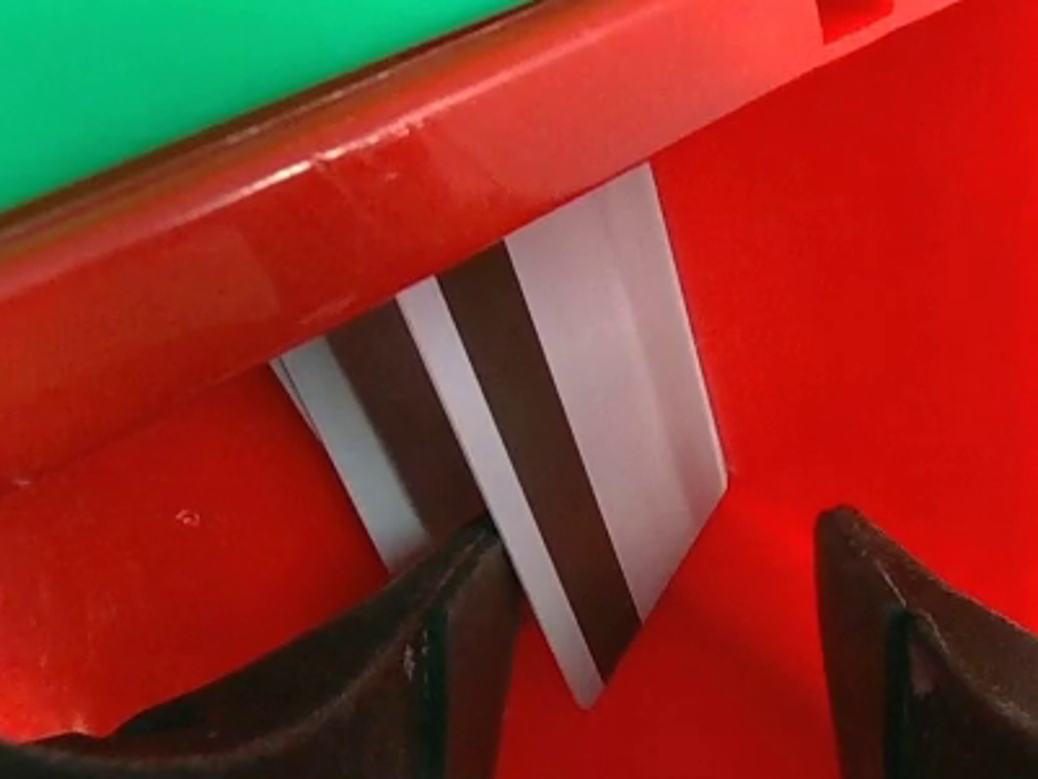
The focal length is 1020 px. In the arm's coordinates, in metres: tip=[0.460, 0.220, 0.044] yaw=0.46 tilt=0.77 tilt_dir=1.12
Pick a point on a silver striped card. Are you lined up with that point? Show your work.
Silver striped card: pixel (581, 379)
Going straight down, the gripper lands at: (602, 481)
Error right in the image ≈ -0.003 m
Error up in the image ≈ 0.018 m
Image right, in the arm's axes = (cos(yaw), sin(yaw)) = (cos(0.46), sin(0.46)) = (0.896, 0.444)
Image up, in the arm's axes = (-sin(yaw), cos(yaw)) = (-0.444, 0.896)
Move = error right × image right + error up × image up = -0.003 × (0.896, 0.444) + 0.018 × (-0.444, 0.896) = (-0.011, 0.015) m
Goal = tip + move = (0.460, 0.220) + (-0.011, 0.015) = (0.449, 0.235) m
Length of the move = √((-0.011)² + 0.015²) = 0.019 m
Lined up (within 0.02 m)? 0.019 < 0.02, so yes
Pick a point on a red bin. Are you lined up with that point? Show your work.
Red bin: pixel (917, 223)
Going straight down, the gripper lands at: (602, 481)
Error right in the image ≈ 0.009 m
Error up in the image ≈ 0.050 m
Image right, in the arm's axes = (cos(yaw), sin(yaw)) = (cos(0.46), sin(0.46)) = (0.896, 0.444)
Image up, in the arm's axes = (-sin(yaw), cos(yaw)) = (-0.444, 0.896)
Move = error right × image right + error up × image up = 0.009 × (0.896, 0.444) + 0.050 × (-0.444, 0.896) = (-0.014, 0.049) m
Goal = tip + move = (0.460, 0.220) + (-0.014, 0.049) = (0.446, 0.269) m
Length of the move = √((-0.014)² + 0.049²) = 0.051 m
Lined up (within 0.02 m)? 0.051 ≥ 0.02, so no
